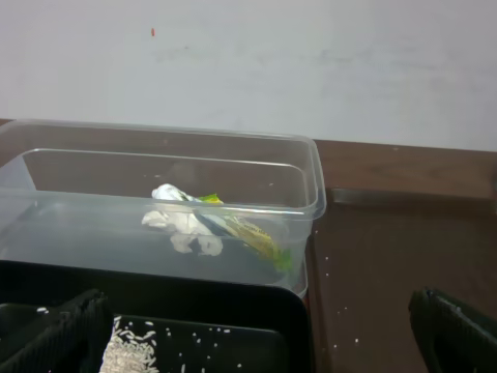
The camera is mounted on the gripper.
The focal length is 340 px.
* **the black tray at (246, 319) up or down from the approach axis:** down
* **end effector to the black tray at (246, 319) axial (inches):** 5.0
